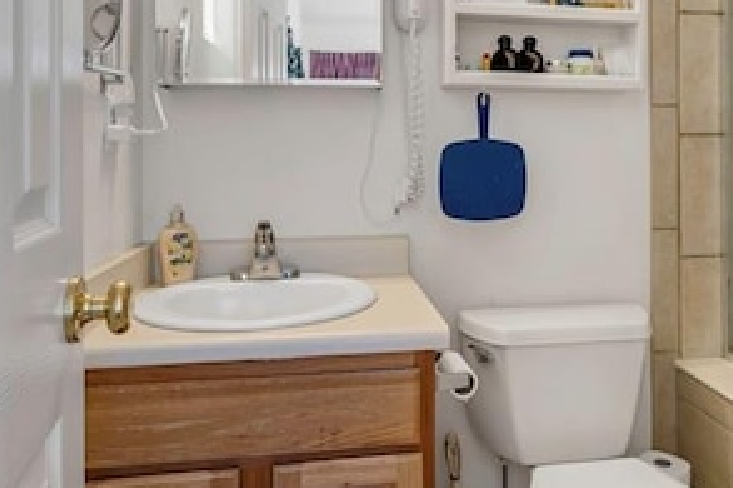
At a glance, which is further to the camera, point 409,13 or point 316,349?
point 409,13

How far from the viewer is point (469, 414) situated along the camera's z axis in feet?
6.23

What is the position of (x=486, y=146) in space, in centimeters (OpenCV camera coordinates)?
(31, -25, 180)

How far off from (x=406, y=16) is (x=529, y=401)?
0.99 m

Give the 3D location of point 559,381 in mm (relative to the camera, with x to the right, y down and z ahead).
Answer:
(463, 320, 1714)

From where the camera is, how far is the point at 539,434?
5.66 feet

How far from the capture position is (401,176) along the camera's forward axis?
187 cm

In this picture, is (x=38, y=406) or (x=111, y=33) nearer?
(x=38, y=406)

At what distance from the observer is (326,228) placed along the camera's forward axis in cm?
187

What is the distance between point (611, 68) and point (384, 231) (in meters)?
0.77

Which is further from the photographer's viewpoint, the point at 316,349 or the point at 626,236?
the point at 626,236

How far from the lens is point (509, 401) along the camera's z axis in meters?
1.72

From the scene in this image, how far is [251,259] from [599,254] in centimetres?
92

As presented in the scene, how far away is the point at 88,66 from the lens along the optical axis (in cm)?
141

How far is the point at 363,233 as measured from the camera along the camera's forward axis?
187 cm

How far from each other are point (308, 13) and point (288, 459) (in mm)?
1036

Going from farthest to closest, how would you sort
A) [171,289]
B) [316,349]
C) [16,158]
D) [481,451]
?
[481,451] > [171,289] > [316,349] > [16,158]

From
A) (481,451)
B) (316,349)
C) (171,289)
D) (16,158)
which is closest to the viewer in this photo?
(16,158)

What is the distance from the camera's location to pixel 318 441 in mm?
1328

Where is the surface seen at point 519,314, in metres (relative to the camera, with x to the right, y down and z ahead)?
(0.39, 0.17, 1.82)

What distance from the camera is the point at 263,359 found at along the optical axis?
1297 mm

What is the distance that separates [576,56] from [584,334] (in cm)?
72

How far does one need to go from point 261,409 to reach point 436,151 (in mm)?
834
